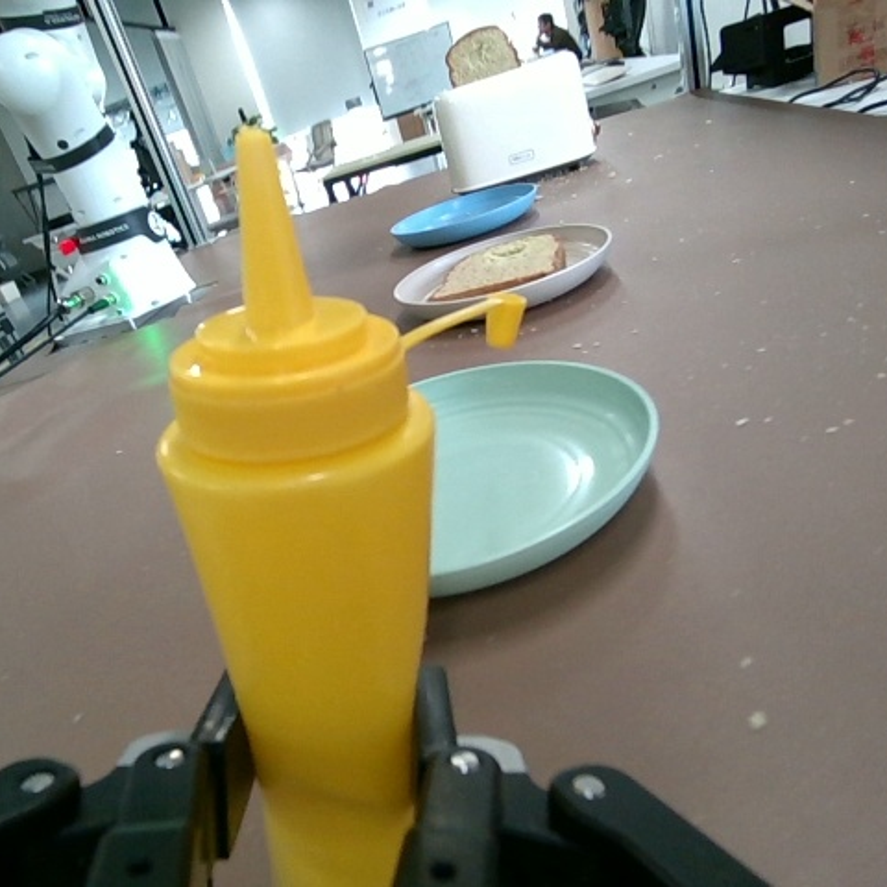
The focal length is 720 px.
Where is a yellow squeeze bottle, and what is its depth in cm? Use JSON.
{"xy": [294, 453], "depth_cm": 9.6}
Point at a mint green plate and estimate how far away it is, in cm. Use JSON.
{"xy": [544, 442], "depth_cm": 37.4}
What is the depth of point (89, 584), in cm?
40.1
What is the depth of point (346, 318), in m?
0.098
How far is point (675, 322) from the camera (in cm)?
47.8
